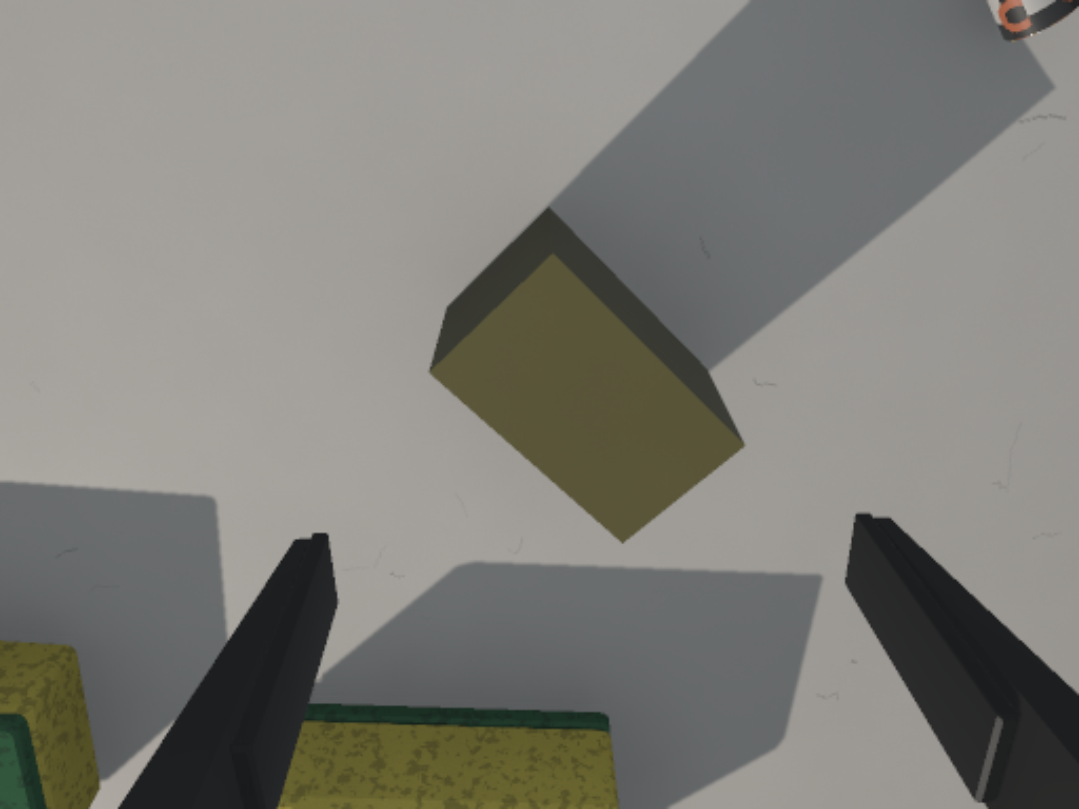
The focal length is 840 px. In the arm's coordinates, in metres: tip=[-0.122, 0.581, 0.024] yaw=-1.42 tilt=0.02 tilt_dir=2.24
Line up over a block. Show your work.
Block: pixel (582, 380)
Going straight down, the gripper lands at: (578, 435)
Error right in the image: about 0.001 m
Error up in the image: about 0.012 m
Image right, in the arm's axes = (cos(yaw), sin(yaw)) = (cos(-1.42), sin(-1.42)) = (0.150, -0.989)
Image up, in the arm's axes = (-sin(yaw), cos(yaw)) = (0.989, 0.150)
Move = error right * image right + error up * image up = 0.001 * (0.150, -0.989) + 0.012 * (0.989, 0.150) = (0.012, 0.001) m
Target = tip + move = (-0.122, 0.581) + (0.012, 0.001) = (-0.110, 0.582) m
Distance to move = sqrt(0.012^2 + 0.001^2) = 0.012 m
Lined up before moving (within 0.02 m)? 0.012 < 0.02, so yes
